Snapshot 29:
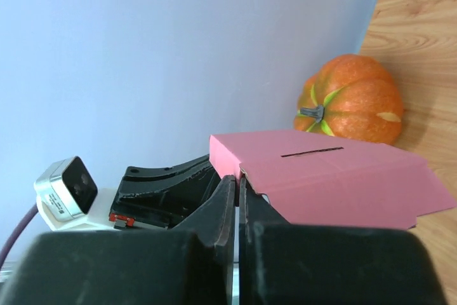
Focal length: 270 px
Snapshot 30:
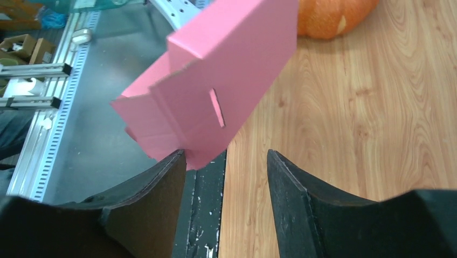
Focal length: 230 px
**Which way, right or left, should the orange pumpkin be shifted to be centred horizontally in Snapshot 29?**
left

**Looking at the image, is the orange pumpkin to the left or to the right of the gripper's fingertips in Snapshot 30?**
right

